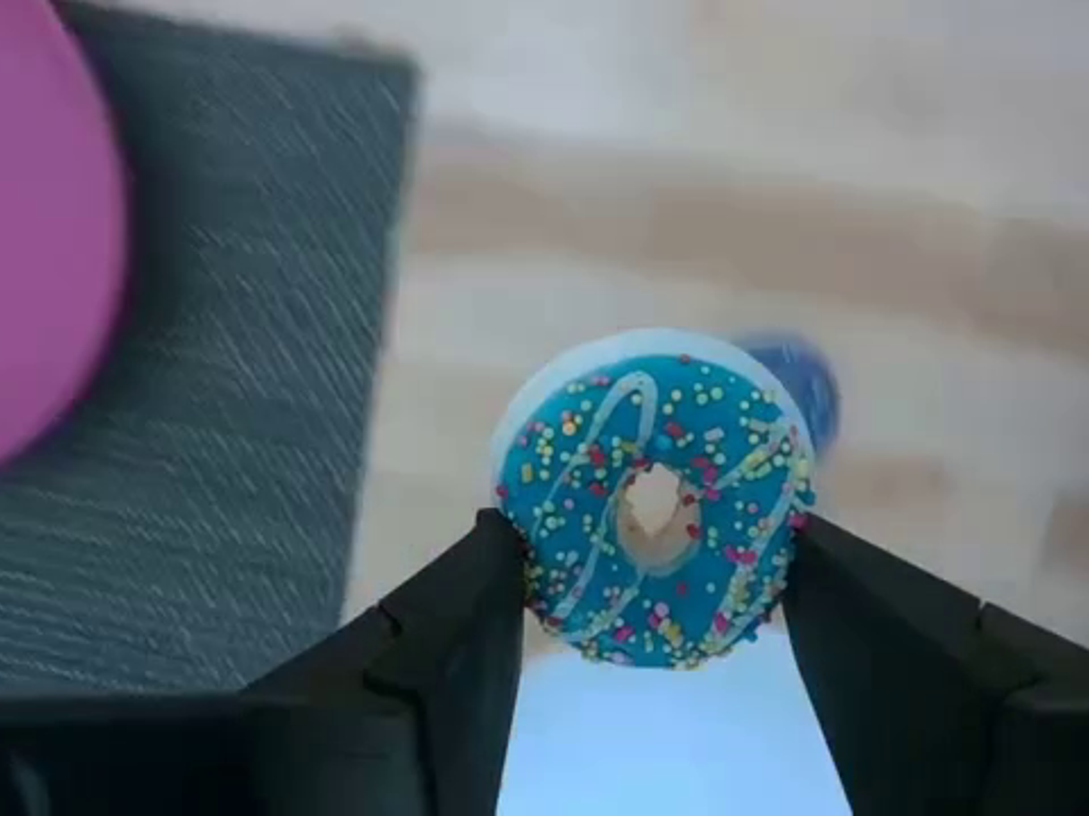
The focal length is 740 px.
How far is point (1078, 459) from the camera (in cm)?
25.3
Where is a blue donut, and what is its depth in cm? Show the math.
Pixel: (654, 397)
Endpoints: (653, 329), (653, 665)
Size in pixels = 665 − 329 = 336 px
Real size ≈ 4.5 cm
Distance from the camera = focal length × real size / size in pixels = 740 × 4.5 / 336 = 9.9 cm
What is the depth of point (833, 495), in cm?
26.0
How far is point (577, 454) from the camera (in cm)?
9.8
